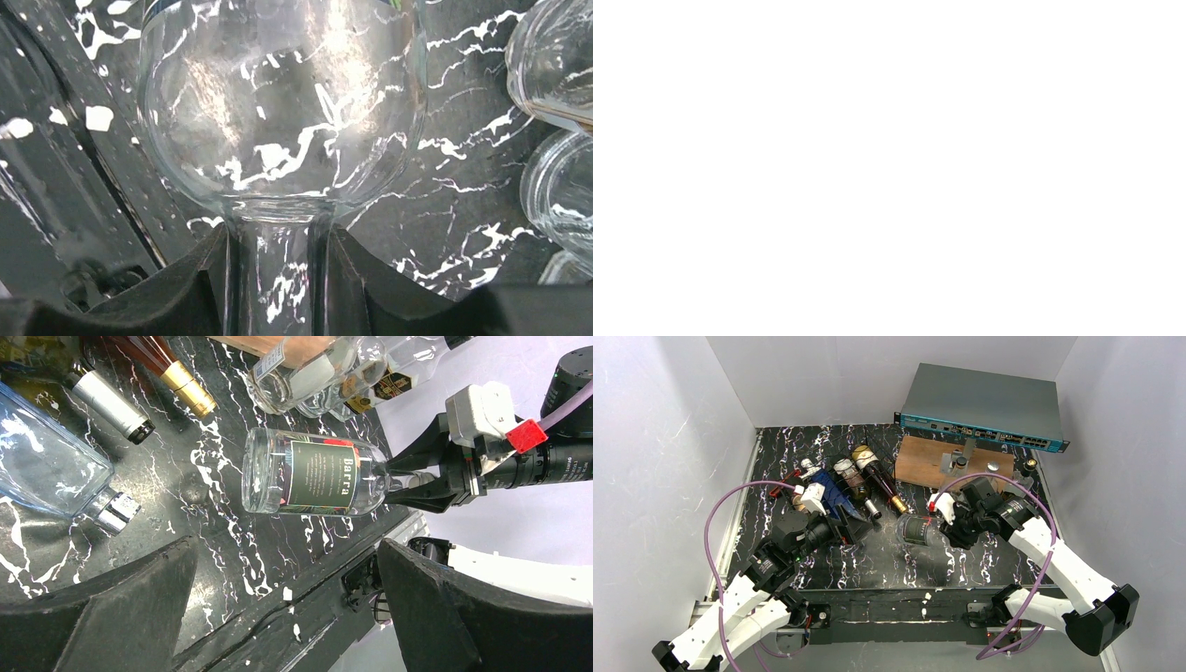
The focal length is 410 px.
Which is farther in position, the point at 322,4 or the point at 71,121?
the point at 71,121

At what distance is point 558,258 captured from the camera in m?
0.33

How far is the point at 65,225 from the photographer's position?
11.99 inches

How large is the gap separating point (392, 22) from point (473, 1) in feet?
0.66

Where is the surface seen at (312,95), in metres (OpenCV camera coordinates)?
(0.004, -0.017, 0.096)

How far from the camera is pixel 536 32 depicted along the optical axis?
26.9cm

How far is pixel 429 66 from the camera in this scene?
0.913ft

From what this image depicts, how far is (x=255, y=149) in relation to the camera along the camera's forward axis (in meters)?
0.10

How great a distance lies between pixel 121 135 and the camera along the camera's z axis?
28.8cm

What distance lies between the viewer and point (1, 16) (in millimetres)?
261

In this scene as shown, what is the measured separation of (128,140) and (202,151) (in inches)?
8.38

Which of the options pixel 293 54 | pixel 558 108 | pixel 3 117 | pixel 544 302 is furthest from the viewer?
pixel 3 117

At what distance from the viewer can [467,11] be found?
0.27 metres

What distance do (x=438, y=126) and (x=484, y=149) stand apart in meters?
0.04

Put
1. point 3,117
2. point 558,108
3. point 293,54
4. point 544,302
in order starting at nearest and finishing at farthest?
point 544,302 → point 293,54 → point 558,108 → point 3,117

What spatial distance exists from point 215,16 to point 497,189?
10.93 inches

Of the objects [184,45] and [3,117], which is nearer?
[184,45]

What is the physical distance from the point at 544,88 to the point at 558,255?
140 millimetres

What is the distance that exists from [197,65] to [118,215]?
0.803ft

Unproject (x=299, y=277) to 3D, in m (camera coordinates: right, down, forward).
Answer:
(0.001, 0.031, 0.114)

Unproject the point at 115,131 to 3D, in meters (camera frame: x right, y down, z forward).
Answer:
(-0.130, -0.026, 0.287)

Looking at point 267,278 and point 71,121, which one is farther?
point 71,121

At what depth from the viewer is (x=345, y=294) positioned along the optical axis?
0.09m
